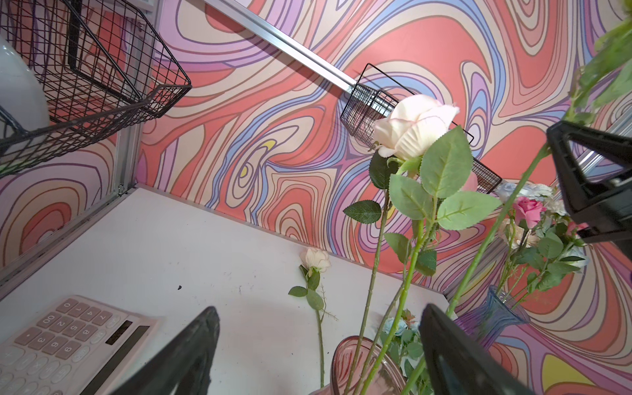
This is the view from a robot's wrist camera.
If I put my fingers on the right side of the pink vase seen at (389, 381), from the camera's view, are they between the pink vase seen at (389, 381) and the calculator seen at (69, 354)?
No.
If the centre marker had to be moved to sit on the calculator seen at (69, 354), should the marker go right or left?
Left.
